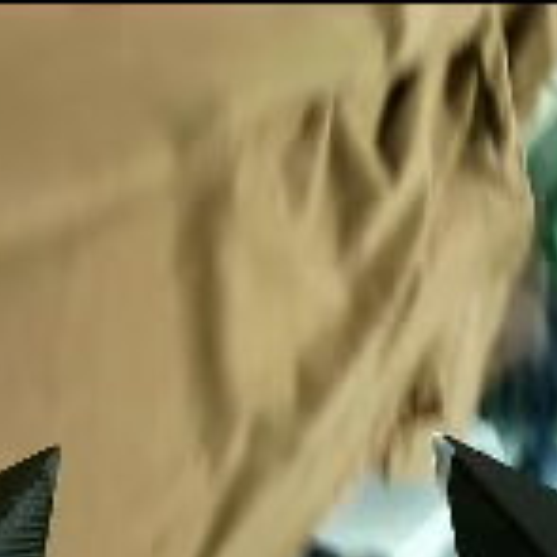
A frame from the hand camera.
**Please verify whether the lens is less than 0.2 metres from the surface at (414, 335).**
nope

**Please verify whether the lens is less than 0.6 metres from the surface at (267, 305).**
yep

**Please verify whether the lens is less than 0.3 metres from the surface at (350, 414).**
nope

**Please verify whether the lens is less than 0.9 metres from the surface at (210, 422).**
yep

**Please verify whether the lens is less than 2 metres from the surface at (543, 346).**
yep

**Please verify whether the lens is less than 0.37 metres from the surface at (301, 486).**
nope

